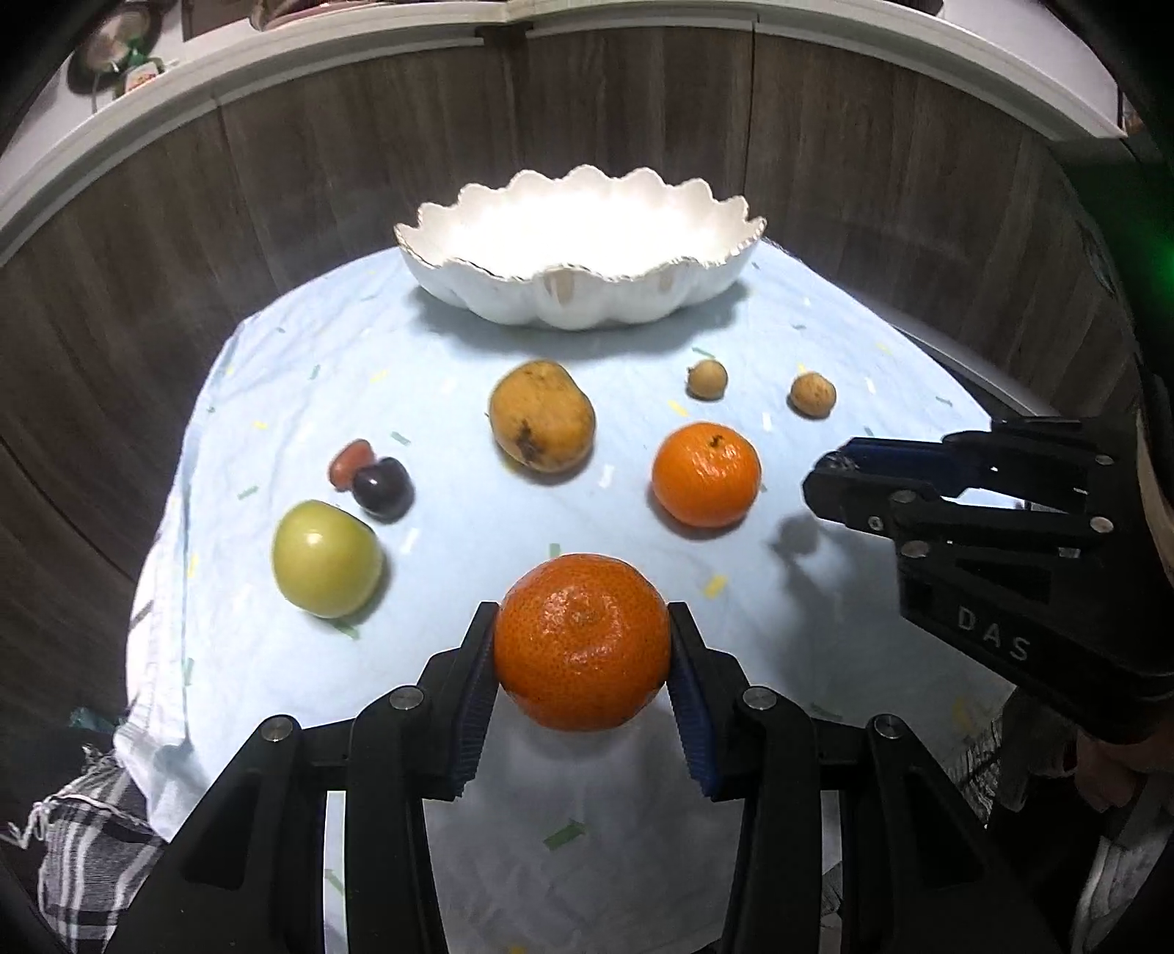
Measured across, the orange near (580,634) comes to 4 centimeters.
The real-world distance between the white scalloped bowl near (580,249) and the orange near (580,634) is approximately 38 centimeters.
